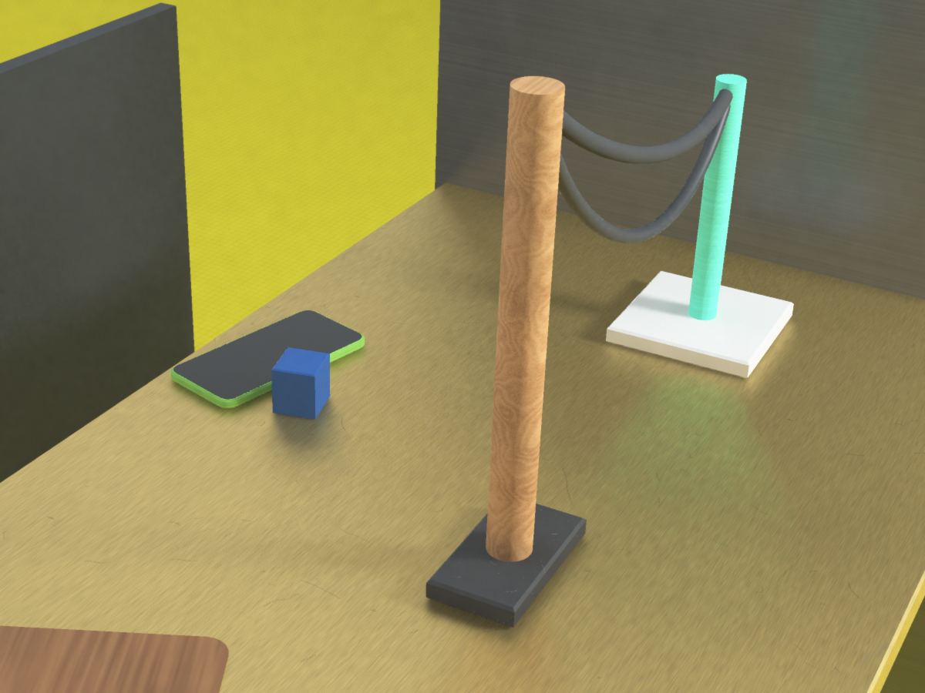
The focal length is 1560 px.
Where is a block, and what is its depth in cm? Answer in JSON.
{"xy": [301, 383], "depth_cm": 113.2}
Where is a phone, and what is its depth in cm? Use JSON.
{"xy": [257, 353], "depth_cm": 121.2}
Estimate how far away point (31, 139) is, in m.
1.499
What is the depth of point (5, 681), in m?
0.885
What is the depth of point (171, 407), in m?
1.153
